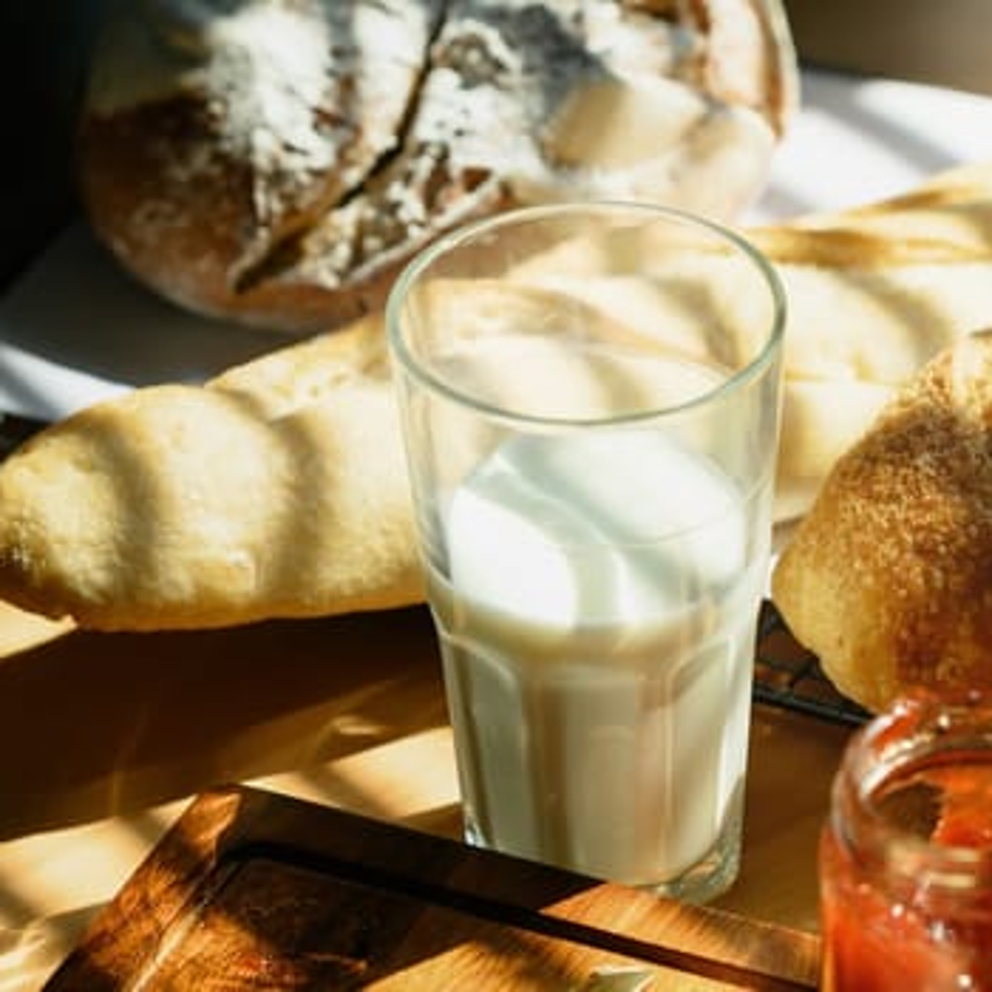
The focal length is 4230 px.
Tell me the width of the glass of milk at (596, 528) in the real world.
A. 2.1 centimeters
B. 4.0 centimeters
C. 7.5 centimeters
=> C.
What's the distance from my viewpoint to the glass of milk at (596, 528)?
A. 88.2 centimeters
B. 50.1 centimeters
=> A.
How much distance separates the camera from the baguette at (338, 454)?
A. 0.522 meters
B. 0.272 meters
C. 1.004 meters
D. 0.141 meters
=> C.
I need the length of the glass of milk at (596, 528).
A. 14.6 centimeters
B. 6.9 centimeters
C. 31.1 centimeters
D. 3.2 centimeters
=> A.
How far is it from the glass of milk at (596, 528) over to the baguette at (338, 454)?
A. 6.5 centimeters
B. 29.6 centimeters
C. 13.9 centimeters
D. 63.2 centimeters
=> C.
